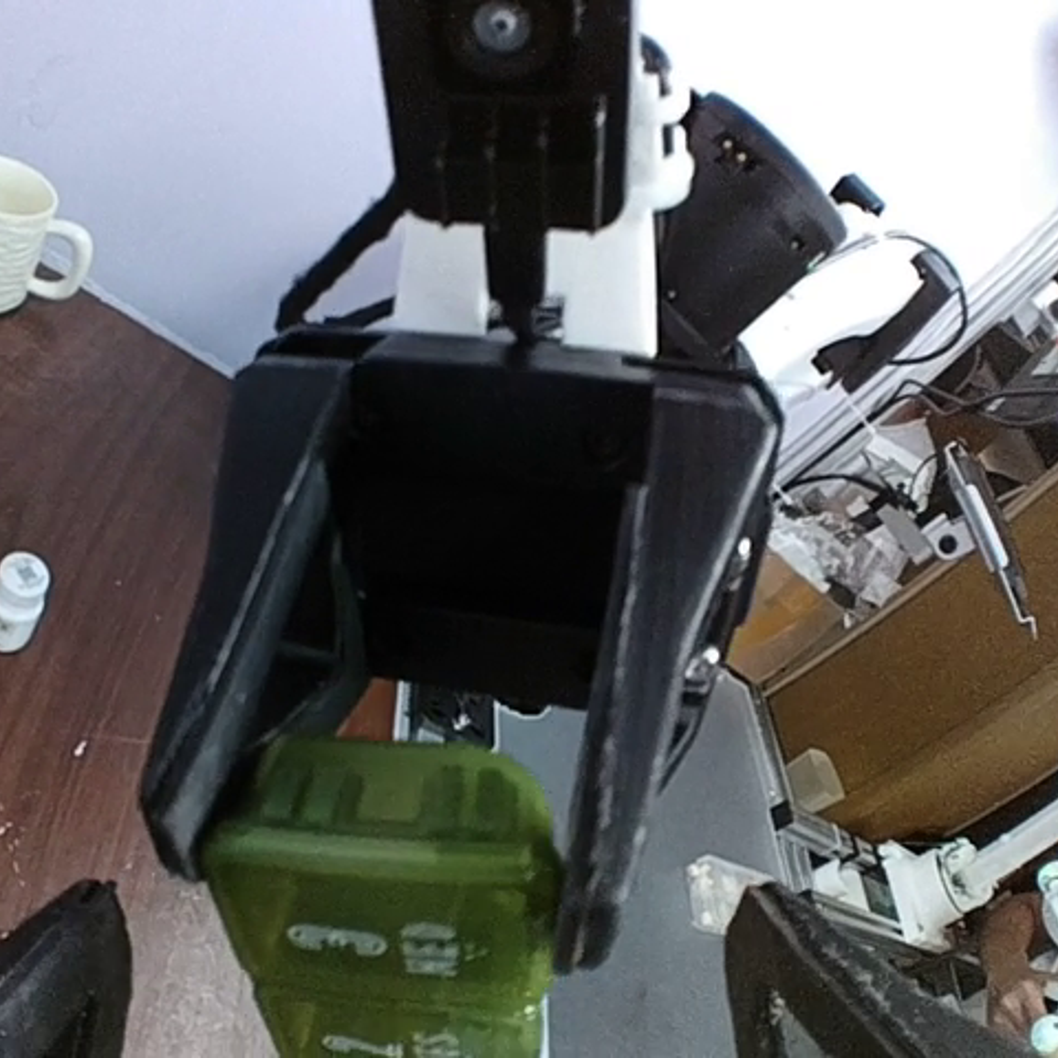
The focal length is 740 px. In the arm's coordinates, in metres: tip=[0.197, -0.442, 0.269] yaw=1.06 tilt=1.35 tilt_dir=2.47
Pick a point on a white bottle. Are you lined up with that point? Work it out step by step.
White bottle: at (14, 605)
Where the gripper would land, going straight down: (431, 935)
Gap right in the picture: about -0.090 m
Gap up in the picture: about 0.183 m
Picture right, in the arm's axes = (cos(yaw), sin(yaw)) = (cos(1.06), sin(1.06)) = (0.489, 0.872)
Picture up, in the arm's axes = (-sin(yaw), cos(yaw)) = (-0.872, 0.489)
Move = gap right * picture right + gap up * picture up = -0.090 * (0.489, 0.872) + 0.183 * (-0.872, 0.489) = (-0.204, 0.011) m
Target = tip + move = (0.197, -0.442) + (-0.204, 0.011) = (-0.007, -0.431) m
Distance to move = sqrt((-0.204)^2 + 0.011^2) = 0.204 m
Lined up (within 0.02 m)? 0.204 >= 0.02, so no
